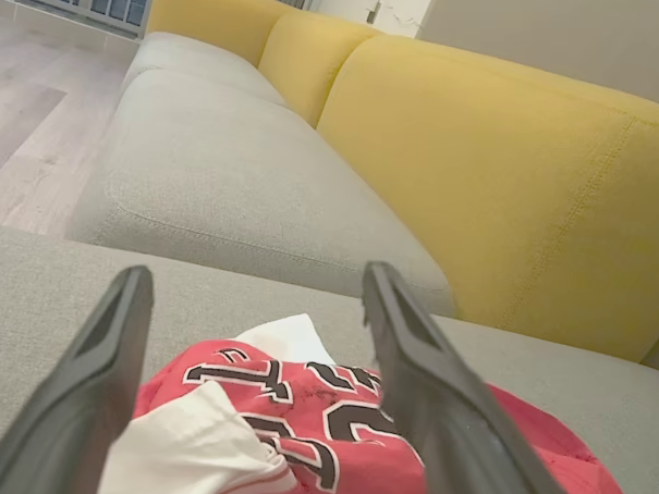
farthest of the garment at (319, 484) and the surface at (606, 58): surface at (606, 58)
the surface at (338, 146) depth estimate (feet): 5.0
camera depth of the surface at (501, 41) (feet): 5.0
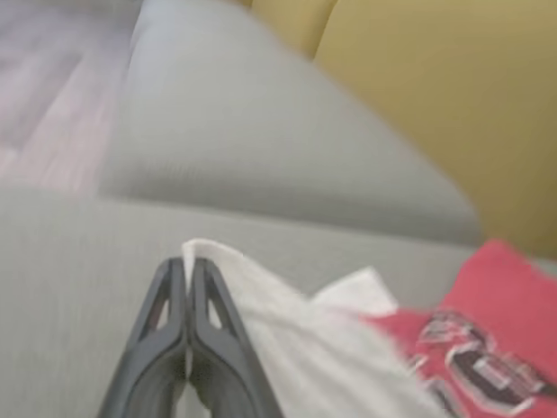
farthest of the surface at (510, 65) and the surface at (212, 120): surface at (510, 65)
the surface at (211, 68) depth estimate (feet): 3.0
camera depth of the surface at (255, 17) (feet): 7.4
